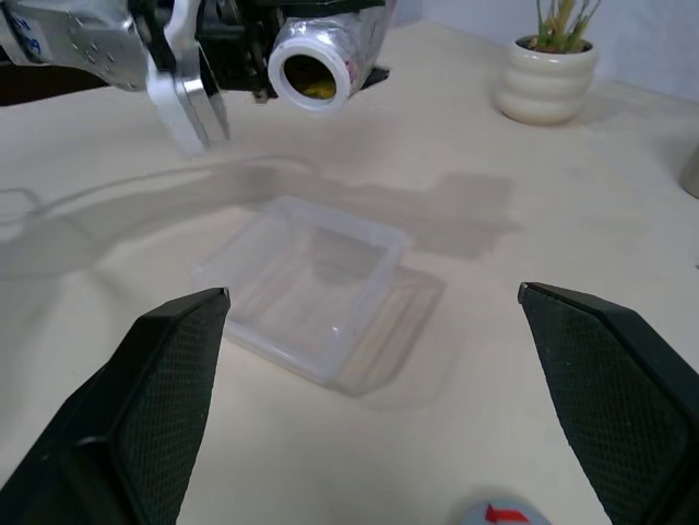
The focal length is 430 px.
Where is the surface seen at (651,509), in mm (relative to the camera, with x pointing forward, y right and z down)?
(61, 44, 36)

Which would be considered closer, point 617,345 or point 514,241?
point 617,345

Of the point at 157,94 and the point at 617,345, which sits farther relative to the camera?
the point at 157,94

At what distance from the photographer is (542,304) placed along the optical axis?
9.4 cm

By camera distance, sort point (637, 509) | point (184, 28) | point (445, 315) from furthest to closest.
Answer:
point (445, 315) → point (184, 28) → point (637, 509)

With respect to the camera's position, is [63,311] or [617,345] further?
[63,311]

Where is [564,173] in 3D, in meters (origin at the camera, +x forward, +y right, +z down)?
(0.431, 0.222, -0.089)

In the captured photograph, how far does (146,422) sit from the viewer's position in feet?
0.20

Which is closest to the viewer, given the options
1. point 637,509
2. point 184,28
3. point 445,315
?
point 637,509

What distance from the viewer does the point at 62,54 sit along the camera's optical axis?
0.839ft

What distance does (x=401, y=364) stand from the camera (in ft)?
0.87

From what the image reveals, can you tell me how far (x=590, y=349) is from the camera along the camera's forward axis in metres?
0.08

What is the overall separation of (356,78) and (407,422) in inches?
7.12

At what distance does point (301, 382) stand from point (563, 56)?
448 millimetres

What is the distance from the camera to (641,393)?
63mm

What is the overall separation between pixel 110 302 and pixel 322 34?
239mm

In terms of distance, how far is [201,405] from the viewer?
0.08 metres

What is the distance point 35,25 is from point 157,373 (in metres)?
0.28

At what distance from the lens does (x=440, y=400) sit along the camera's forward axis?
24.6 centimetres

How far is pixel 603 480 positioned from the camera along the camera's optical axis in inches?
2.81

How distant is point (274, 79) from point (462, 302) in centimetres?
19.2

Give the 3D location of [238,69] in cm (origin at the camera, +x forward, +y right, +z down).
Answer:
(23.0, -5.6, -10.3)

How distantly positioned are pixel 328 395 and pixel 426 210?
0.20m
